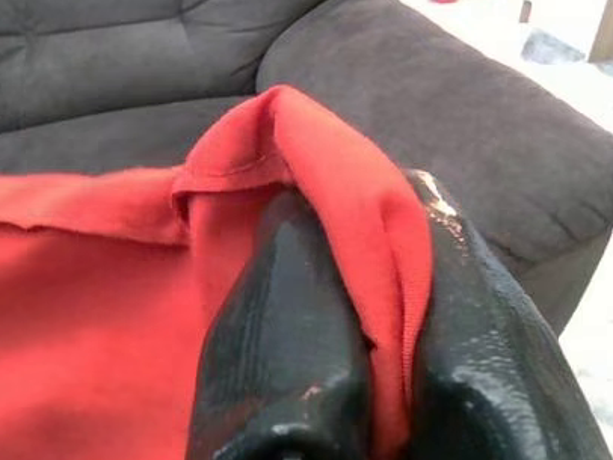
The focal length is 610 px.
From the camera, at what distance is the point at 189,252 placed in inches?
4.04

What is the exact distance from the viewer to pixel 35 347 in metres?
0.105

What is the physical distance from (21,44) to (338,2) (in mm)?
487

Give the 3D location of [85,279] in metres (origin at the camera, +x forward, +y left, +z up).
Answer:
(0.107, 0.040, -0.009)

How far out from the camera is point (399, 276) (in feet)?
0.201

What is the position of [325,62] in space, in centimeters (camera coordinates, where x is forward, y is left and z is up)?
(84.9, -2.5, 23.5)

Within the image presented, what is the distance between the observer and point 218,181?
0.089m

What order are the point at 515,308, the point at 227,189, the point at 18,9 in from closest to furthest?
the point at 515,308, the point at 227,189, the point at 18,9

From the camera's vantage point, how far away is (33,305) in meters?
0.106

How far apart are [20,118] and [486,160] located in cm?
67.6

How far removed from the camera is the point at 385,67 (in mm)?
792

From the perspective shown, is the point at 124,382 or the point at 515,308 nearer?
the point at 515,308

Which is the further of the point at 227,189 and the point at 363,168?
the point at 227,189

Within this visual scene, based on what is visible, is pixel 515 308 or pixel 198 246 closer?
pixel 515 308

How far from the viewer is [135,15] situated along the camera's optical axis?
89.4 cm

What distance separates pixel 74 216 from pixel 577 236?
59.3 centimetres

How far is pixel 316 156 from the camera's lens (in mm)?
69

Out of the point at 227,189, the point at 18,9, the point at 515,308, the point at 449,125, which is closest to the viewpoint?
the point at 515,308

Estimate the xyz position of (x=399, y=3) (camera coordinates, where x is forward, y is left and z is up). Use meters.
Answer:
(0.955, -0.144, 0.354)

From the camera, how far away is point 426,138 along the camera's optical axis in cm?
67.9

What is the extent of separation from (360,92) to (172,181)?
704mm

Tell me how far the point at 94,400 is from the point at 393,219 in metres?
0.067

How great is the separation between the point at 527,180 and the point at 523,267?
8.6 centimetres
